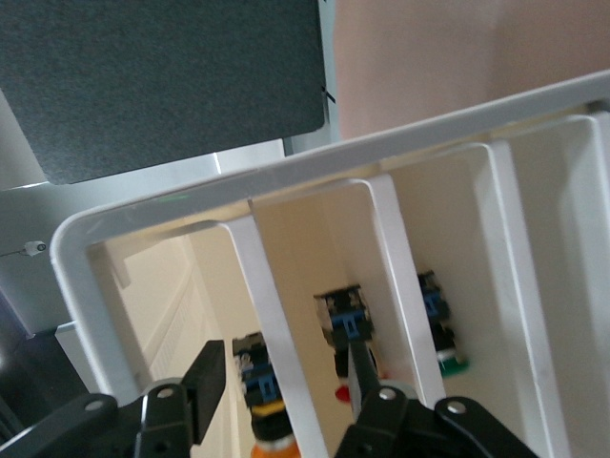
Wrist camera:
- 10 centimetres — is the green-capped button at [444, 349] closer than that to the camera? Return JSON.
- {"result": false}
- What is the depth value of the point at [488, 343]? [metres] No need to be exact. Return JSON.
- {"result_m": 0.24}
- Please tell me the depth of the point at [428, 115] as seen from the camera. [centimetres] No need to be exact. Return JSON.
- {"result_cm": 39}
